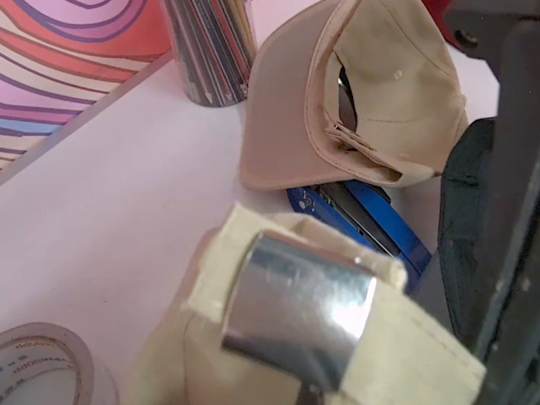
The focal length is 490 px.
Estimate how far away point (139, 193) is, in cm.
44.3
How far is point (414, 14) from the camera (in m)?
0.468
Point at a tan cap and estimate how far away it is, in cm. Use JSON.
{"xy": [371, 32], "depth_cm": 45.5}
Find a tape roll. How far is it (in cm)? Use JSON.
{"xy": [36, 350], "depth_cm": 31.9}
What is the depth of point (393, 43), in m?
0.471
